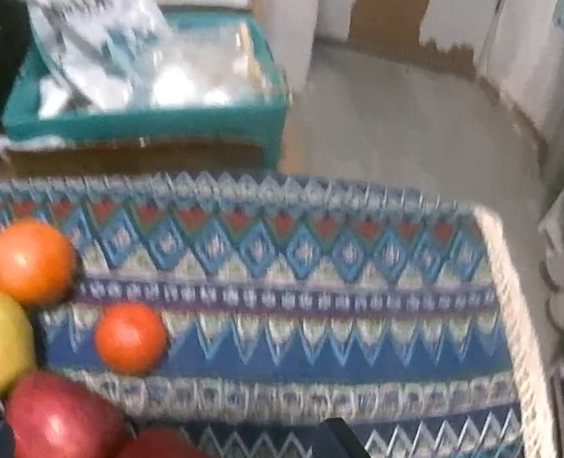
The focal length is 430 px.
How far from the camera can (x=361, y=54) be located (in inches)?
61.31

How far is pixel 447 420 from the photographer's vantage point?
0.26 m

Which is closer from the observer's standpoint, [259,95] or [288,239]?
[288,239]

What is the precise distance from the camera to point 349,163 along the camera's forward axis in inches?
42.38

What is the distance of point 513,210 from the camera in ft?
3.60

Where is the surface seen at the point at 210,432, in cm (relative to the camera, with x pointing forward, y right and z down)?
(24.4, -4.1, 12.7)

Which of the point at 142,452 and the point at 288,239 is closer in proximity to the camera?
the point at 142,452

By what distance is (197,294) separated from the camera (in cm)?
30.8

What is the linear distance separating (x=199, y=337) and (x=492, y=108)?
1.61m

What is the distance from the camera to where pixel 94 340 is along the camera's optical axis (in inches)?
9.68

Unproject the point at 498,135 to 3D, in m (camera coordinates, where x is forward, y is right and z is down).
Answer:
(1.358, 0.776, -0.353)

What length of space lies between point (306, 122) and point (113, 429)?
107.3cm

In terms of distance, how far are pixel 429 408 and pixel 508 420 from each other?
0.07 m

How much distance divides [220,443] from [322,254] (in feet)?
0.55

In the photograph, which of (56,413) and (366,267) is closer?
(56,413)

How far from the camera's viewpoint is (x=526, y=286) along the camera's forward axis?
92.0cm

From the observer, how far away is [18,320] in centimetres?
22.0

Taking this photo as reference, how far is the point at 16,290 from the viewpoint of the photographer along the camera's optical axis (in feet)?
0.78

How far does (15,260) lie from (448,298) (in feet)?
1.07

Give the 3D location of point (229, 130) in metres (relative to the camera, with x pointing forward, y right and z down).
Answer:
(0.514, -0.060, -0.121)

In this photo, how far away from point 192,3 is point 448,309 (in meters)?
0.62

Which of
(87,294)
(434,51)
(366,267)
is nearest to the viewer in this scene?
(87,294)

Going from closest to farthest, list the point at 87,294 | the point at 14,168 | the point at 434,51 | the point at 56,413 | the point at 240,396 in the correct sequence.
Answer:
1. the point at 56,413
2. the point at 240,396
3. the point at 87,294
4. the point at 14,168
5. the point at 434,51
